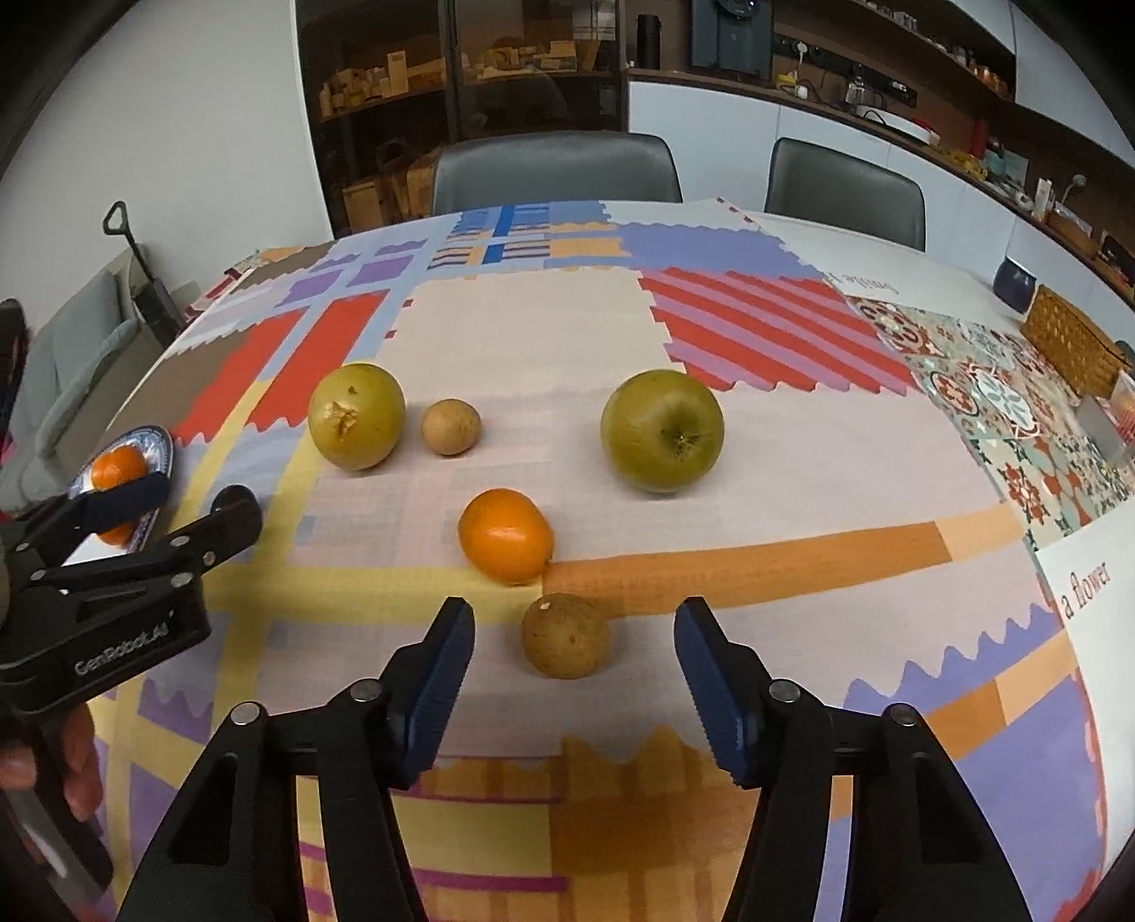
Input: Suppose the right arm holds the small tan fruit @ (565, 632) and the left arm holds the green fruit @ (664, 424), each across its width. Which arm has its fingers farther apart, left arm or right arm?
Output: left arm
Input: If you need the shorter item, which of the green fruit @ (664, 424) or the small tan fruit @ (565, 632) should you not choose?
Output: the green fruit
